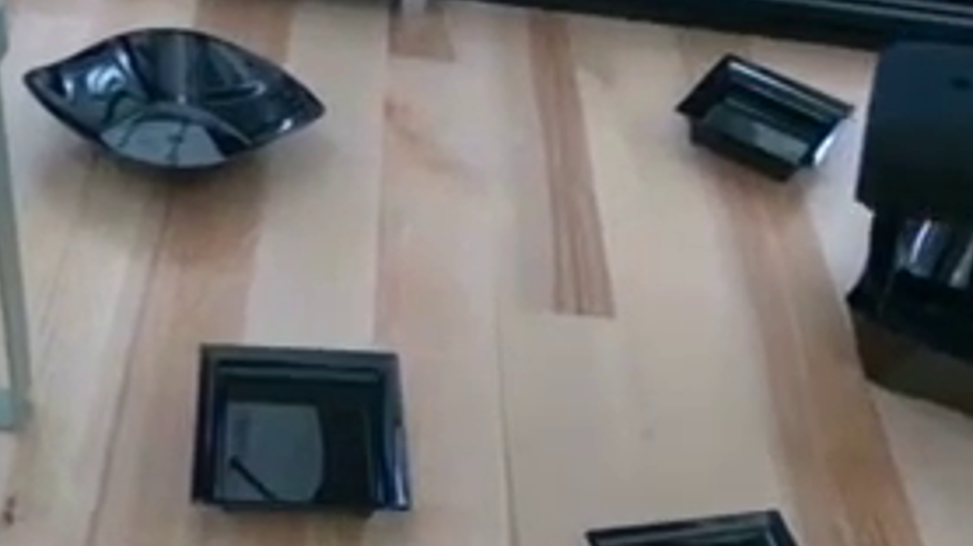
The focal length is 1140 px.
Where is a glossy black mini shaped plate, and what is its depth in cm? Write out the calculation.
Location: (169, 96)
Edge pixels: (36, 99), (316, 99)
Size in pixels = 316 - 36 = 280 px
Real size ~ 10.4 cm
Depth = focal length * real size / size in pixels = 1140 * 10.4 / 280 = 42.3 cm
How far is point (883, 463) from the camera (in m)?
0.378
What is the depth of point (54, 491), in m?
0.331
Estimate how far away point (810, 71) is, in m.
0.540
